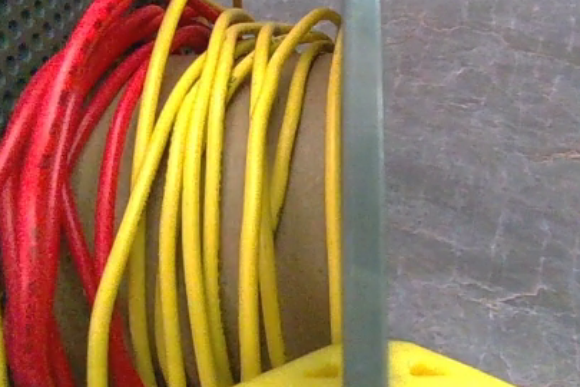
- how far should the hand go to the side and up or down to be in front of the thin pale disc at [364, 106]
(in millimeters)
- 1 millimeter to the left / 52 millimeters up
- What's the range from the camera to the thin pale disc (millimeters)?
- 57 millimeters
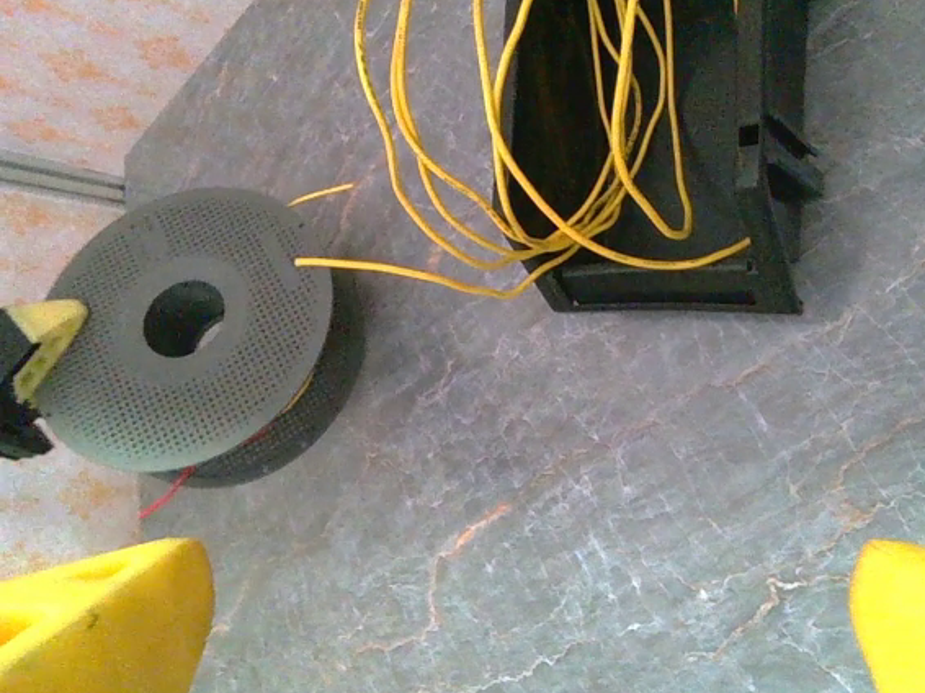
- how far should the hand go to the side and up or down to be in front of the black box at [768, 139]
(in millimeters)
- 82 millimeters to the right / 36 millimeters up
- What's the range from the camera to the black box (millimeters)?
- 218 millimeters
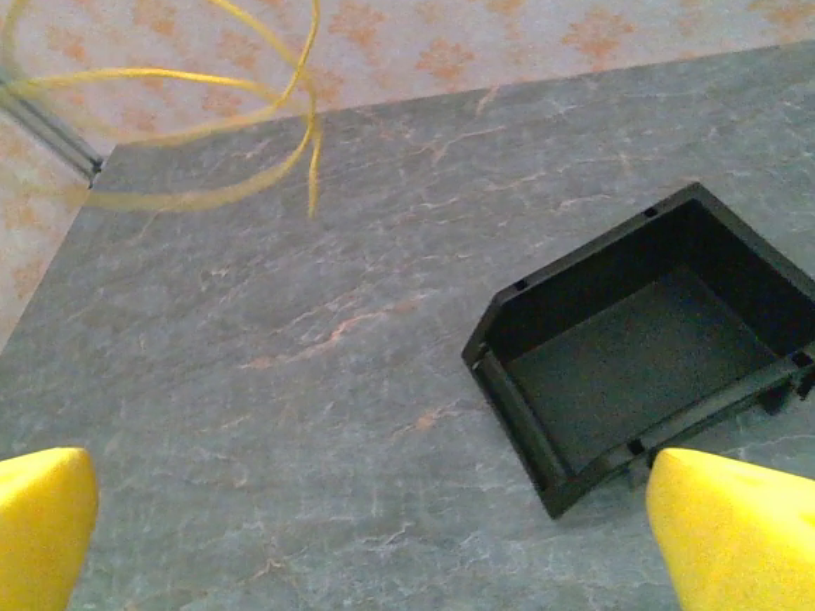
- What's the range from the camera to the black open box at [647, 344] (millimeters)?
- 369 millimeters
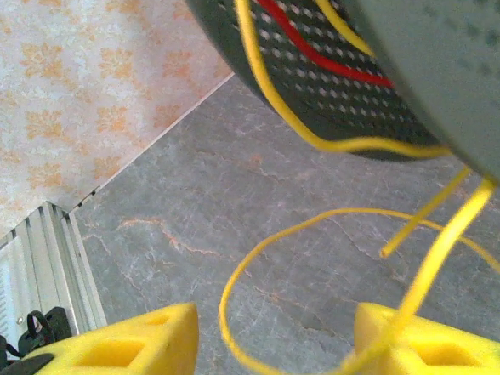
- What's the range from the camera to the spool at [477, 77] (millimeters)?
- 55 millimeters
